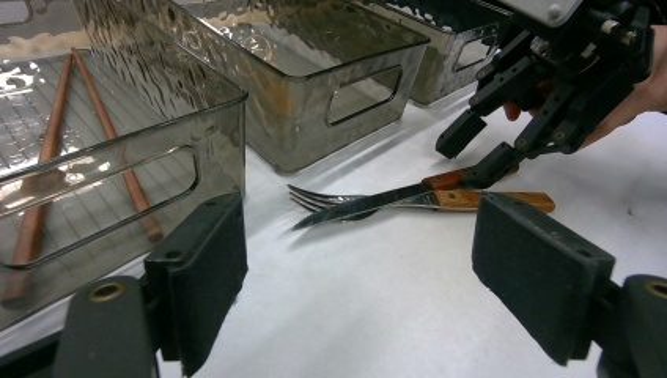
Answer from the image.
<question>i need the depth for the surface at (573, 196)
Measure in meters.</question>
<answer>0.285</answer>
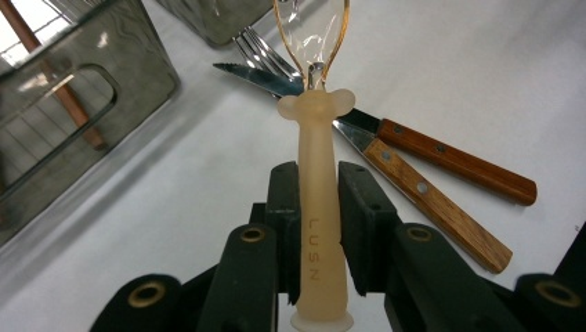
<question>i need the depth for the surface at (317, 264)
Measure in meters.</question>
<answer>0.085</answer>
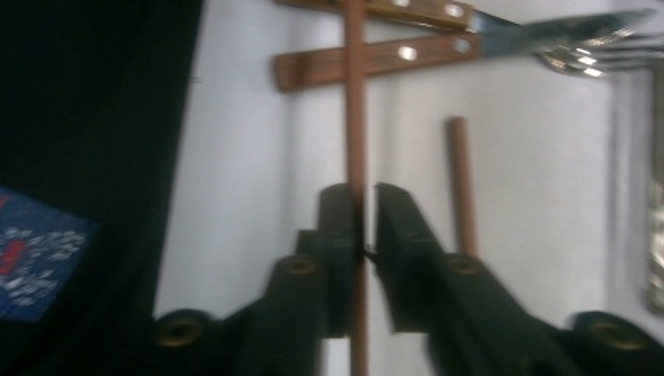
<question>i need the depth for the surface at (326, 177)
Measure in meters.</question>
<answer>0.159</answer>
